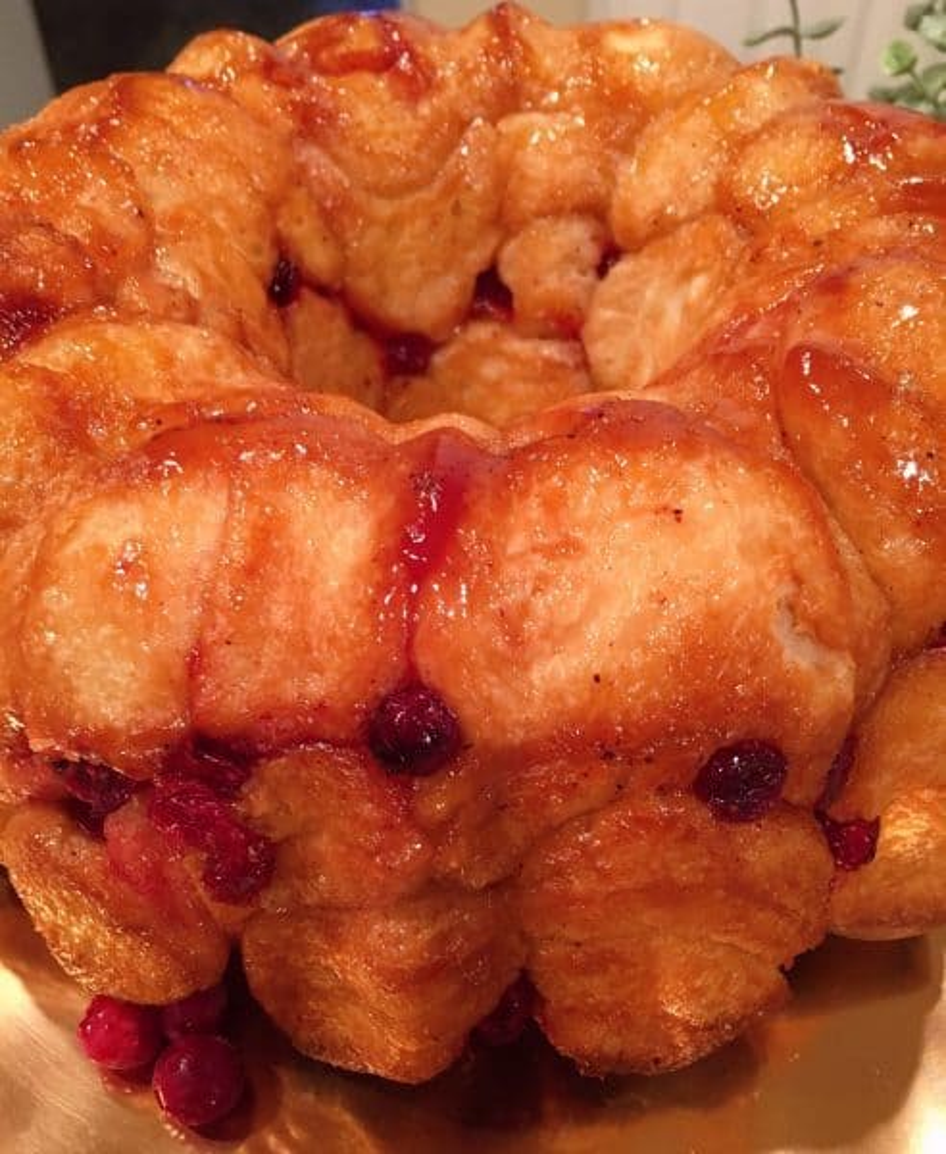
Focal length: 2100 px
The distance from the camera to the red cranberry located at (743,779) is thirty-two centimetres.
